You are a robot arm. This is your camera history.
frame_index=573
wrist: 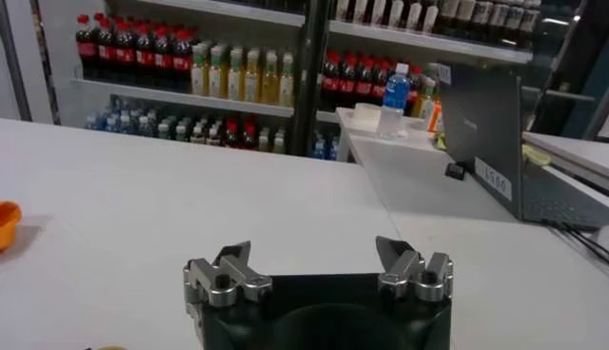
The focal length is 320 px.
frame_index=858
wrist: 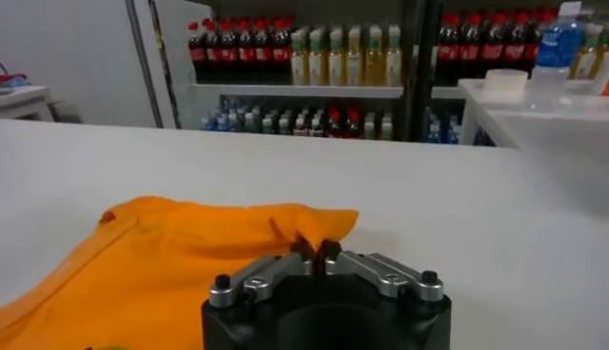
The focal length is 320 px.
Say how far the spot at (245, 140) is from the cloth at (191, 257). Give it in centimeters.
Looks like 31.8 centimetres.
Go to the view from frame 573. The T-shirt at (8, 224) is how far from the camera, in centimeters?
About 32.0 centimetres.
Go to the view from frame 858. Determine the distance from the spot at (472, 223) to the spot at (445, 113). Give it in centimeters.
It's about 110.2 centimetres.
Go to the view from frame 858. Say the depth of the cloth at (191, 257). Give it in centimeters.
It's about 27.3 centimetres away.
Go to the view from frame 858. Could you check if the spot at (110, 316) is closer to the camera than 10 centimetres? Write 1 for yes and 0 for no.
0
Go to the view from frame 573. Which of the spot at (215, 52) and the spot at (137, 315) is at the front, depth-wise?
It looks like the spot at (137, 315) is nearer.
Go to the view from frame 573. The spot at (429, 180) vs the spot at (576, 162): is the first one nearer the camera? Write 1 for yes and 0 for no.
1
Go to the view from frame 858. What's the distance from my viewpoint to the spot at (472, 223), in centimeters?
It's roughly 33.5 centimetres from the lens.
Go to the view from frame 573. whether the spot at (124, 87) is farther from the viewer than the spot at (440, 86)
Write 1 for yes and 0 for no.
1
